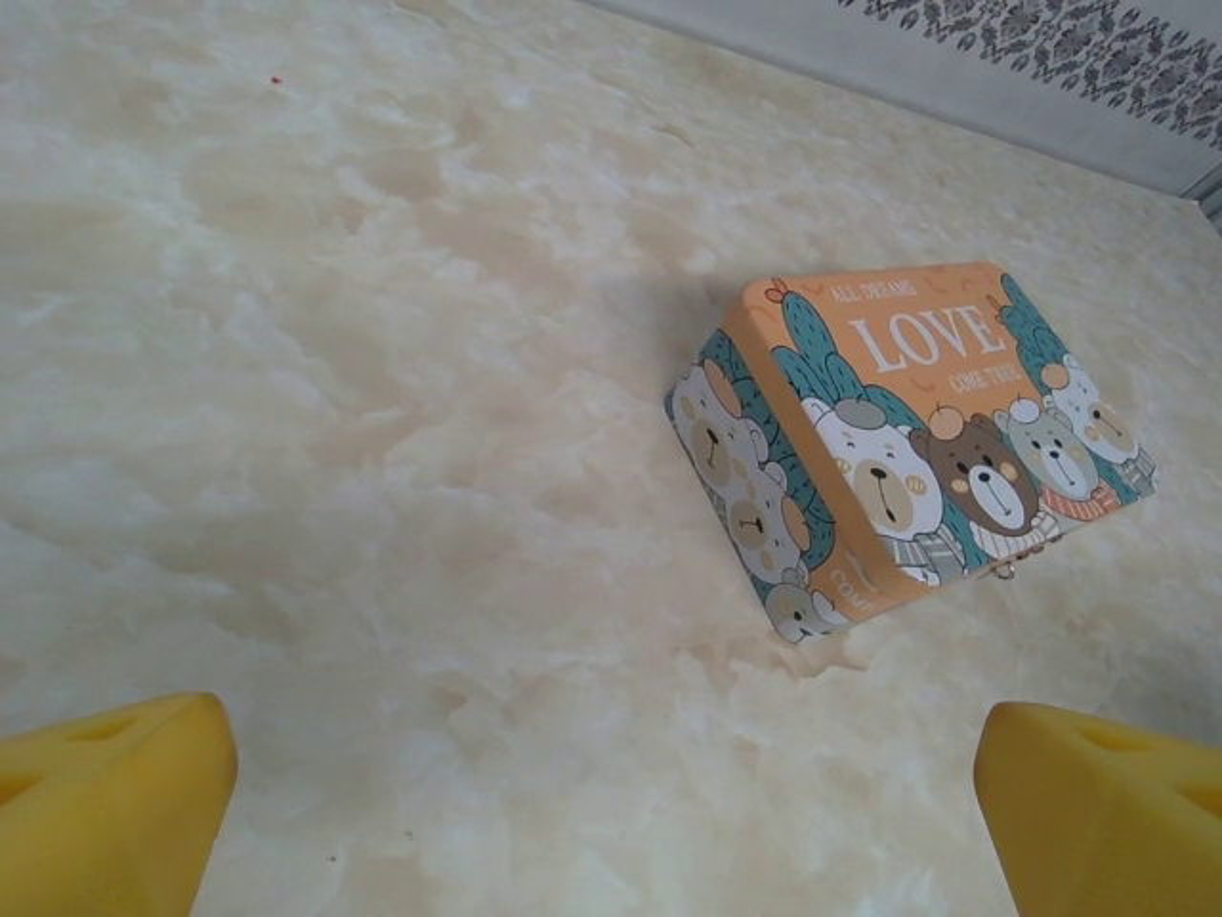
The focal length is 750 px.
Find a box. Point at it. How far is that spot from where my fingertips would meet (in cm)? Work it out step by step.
Where the fingertips would meet: at (604, 738), depth: about 9.4 cm
Box: at (892, 430), depth: about 27.1 cm
Forward = object depth - fingertip depth = 27.1 - 9.4 = 17.7 cm
Right of the fingertips: about 10.5 cm
Down from the fingertips: about -4.7 cm
Straight-line distance = sqrt(forward^2 + right^2 + down^2) = sqrt(17.7^2 + 10.5^2 + (-4.7)^2) = 21.1 cm
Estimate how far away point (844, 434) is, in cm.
25.9
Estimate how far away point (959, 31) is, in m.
0.586
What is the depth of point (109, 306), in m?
0.265
